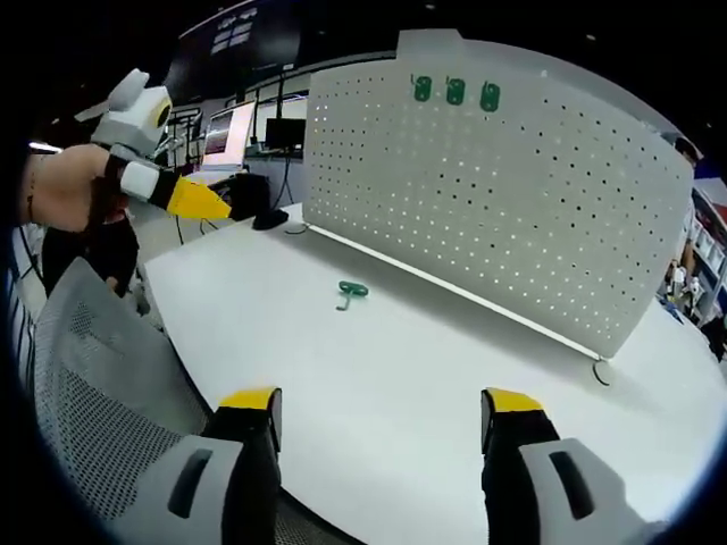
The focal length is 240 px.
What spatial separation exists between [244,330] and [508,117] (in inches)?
17.46

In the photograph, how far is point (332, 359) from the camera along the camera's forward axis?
0.255 m

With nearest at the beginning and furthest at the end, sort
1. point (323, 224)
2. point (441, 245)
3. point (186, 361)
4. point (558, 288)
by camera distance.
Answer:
point (186, 361) < point (558, 288) < point (441, 245) < point (323, 224)

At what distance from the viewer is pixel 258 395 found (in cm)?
8.9

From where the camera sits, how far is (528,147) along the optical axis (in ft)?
0.764

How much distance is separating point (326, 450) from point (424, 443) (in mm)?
88

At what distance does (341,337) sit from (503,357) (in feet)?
0.704

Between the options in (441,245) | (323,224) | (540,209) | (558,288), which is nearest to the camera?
(540,209)

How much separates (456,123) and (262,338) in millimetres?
386

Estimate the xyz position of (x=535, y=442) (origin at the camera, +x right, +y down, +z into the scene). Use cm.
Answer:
(5.5, 5.6, 5.5)

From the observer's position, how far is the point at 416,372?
250 mm

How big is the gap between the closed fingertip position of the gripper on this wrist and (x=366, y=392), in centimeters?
11.6

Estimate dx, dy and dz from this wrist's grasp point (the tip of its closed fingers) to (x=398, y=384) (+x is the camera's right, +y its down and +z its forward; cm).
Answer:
(1.1, 5.6, 10.9)

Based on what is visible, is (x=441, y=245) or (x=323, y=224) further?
(x=323, y=224)

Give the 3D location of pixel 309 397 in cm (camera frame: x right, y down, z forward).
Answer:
(-6.7, 11.8, 21.0)

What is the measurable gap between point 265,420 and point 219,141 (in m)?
0.928

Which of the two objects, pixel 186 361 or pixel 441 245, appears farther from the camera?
pixel 441 245

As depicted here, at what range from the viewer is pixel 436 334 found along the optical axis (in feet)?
1.002

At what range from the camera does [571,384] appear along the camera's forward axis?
23.0 centimetres

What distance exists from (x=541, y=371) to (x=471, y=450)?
0.527 feet

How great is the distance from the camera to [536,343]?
0.983 feet

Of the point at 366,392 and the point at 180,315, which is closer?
the point at 366,392

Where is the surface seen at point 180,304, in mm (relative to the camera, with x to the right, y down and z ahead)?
(-307, 40, 279)

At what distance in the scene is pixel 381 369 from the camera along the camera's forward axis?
0.251 metres

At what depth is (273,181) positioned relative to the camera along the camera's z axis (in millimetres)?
2279

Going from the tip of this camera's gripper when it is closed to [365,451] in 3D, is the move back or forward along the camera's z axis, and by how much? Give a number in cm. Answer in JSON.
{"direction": "forward", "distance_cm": 4.3}

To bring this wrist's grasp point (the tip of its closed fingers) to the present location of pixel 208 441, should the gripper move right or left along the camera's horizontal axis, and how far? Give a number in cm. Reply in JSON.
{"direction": "left", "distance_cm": 6.9}
